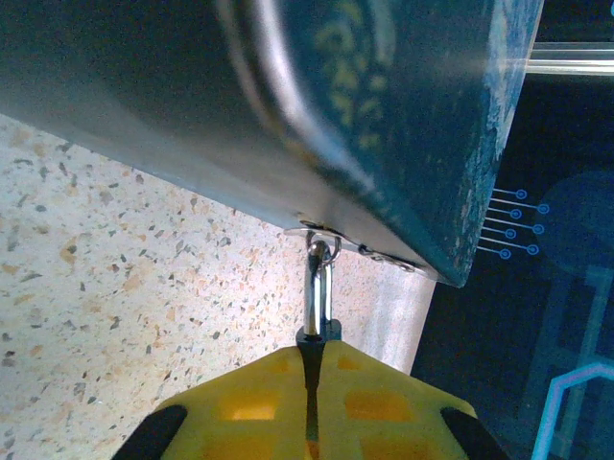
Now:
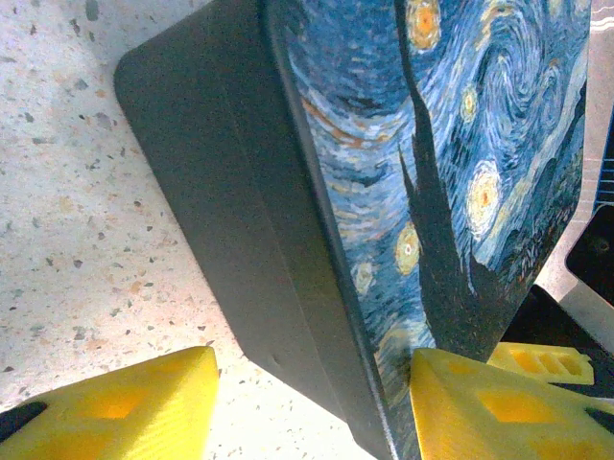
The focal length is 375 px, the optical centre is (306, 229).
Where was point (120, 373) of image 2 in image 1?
on the gripper
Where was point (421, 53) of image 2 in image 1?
out of view
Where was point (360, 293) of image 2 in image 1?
moved
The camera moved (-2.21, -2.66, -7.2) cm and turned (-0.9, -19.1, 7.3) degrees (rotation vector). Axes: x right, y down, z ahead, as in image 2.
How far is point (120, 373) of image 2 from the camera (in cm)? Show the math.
In image 1: it moves with the camera, so can't triangulate
Depth by eye ≈ 7.4 cm
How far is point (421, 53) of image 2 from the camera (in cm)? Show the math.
In image 1: out of view, so can't triangulate
Depth by eye ≈ 7.6 cm
